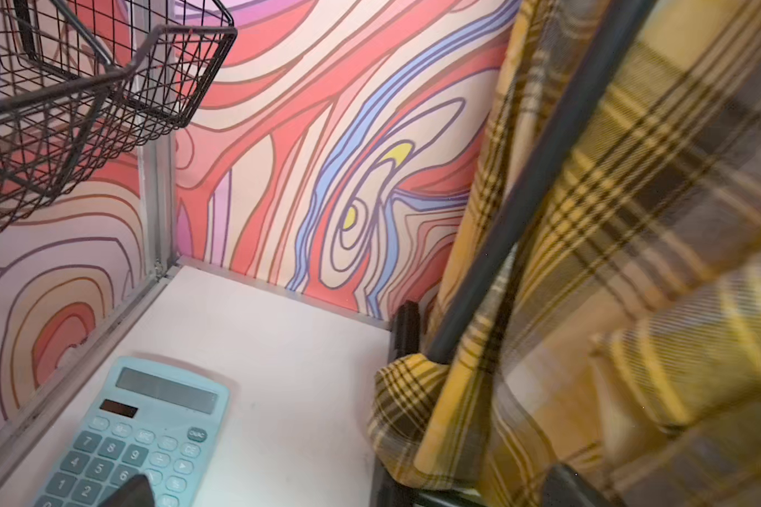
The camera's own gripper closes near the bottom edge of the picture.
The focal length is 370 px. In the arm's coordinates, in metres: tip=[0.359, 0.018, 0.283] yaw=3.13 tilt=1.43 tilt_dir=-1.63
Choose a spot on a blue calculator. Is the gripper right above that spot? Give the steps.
Blue calculator: pixel (143, 435)
Going straight down, the gripper lands: below the picture
Offset right in the picture ≈ -0.106 m
Offset up in the picture ≈ 0.155 m
Picture right, in the arm's axes = (cos(yaw), sin(yaw)) = (cos(3.13), sin(3.13)) = (-1.000, 0.012)
Picture up, in the arm's axes = (-sin(yaw), cos(yaw)) = (-0.012, -1.000)
Move = offset right * picture right + offset up * picture up = -0.106 * (-1.000, 0.012) + 0.155 * (-0.012, -1.000) = (0.104, -0.156) m
New position = tip + move = (0.359, 0.018) + (0.104, -0.156) = (0.463, -0.138) m
Length of the move = sqrt(0.104^2 + (-0.156)^2) = 0.187 m
Lined up (within 0.02 m)? 0.187 >= 0.02, so no
